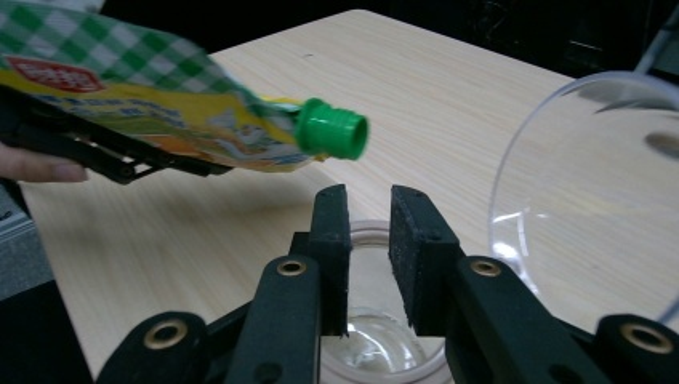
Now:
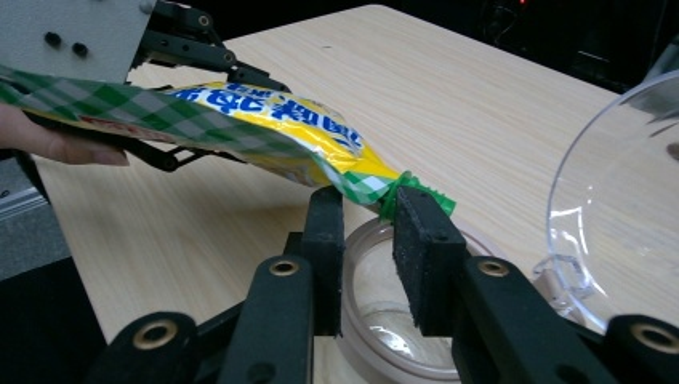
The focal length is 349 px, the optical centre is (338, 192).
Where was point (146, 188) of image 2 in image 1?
[127, 205]
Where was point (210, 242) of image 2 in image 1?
[189, 256]
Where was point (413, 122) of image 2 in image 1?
[392, 125]
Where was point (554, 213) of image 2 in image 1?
[495, 216]
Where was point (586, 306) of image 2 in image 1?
hidden
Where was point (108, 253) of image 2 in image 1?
[89, 272]
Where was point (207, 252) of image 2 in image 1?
[185, 265]
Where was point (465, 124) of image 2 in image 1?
[443, 124]
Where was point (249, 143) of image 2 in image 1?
moved
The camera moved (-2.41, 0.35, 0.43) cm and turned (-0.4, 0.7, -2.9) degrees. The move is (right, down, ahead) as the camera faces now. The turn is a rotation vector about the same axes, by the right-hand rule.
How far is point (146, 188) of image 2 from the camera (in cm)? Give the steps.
Match in image 1: (127, 205)
Lens distortion: small
Corrected for the turn = (127, 205) rotated by (0.4, -0.7, 2.9) degrees = (121, 192)
Shift in x = 121 - 146 = -25 px
Pixels from centre = 121 - 338 = -217 px
Depth = (focal length * move right - pixels from centre * move ahead) / shift = (349 * (-2.41) - (-217) * 0.43) / (-25) = (-841.09 - (-93.31)) / (-25) = -747.78 / (-25) = 29.9 cm
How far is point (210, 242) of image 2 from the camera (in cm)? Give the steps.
Match in image 1: (189, 256)
Lens distortion: small
Corrected for the turn = (189, 256) rotated by (0.4, -0.7, 2.9) degrees = (181, 246)
Shift in x = 181 - 210 = -29 px
Pixels from centre = 181 - 338 = -157 px
Depth = (focal length * move right - pixels from centre * move ahead) / shift = (349 * (-2.41) - (-157) * 0.43) / (-29) = (-841.09 - (-67.51)) / (-29) = -773.58 / (-29) = 26.7 cm
